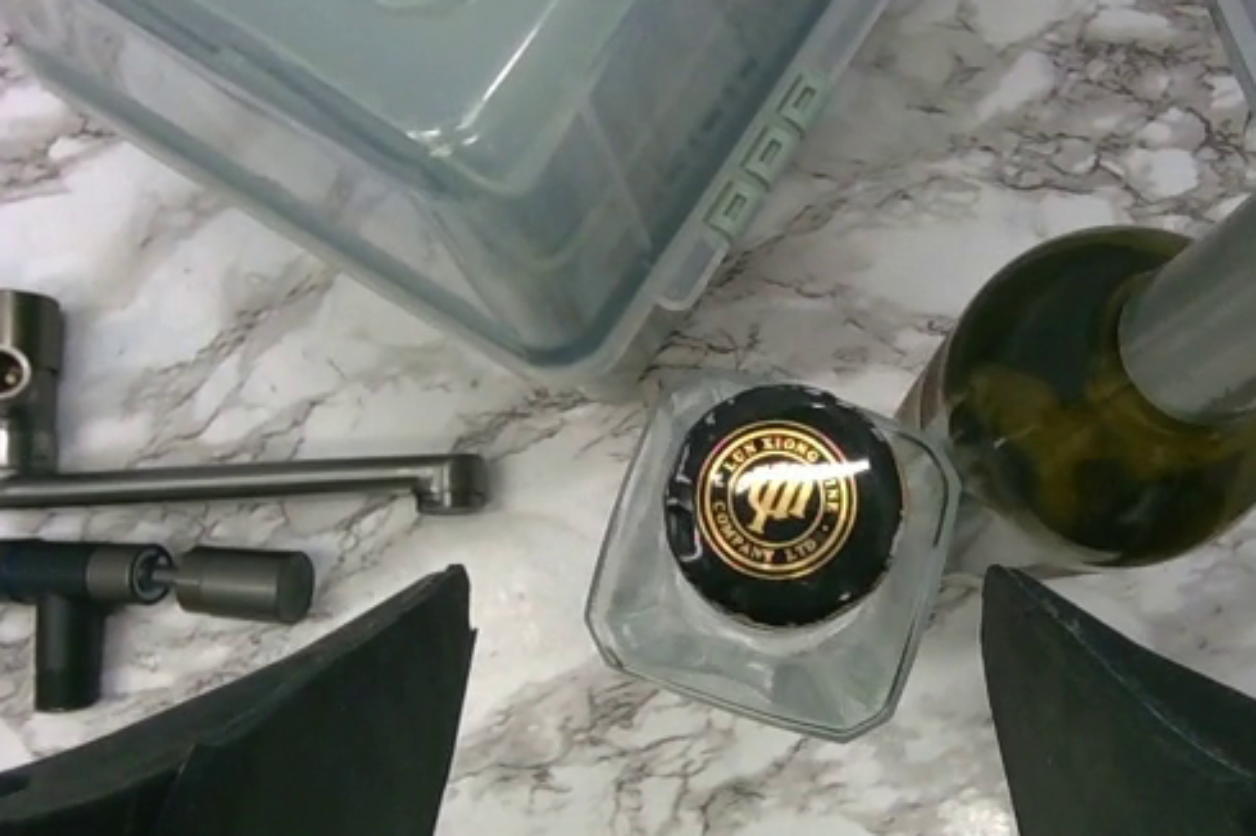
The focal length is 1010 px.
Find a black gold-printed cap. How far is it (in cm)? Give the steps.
Pixel: (785, 483)
Edge pixels: (749, 622), (817, 391)
Size in the image = sqrt((817 - 749)^2 + (622 - 391)^2) = 241 px
Actual size: about 2.8 cm
Distance from the camera = focal length * actual size / size in the image = 1010 * 2.8 / 241 = 11.7 cm
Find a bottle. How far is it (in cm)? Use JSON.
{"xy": [1108, 396], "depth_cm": 18.3}
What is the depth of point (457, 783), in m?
0.379
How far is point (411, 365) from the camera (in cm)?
40.3
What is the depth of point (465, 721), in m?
0.383
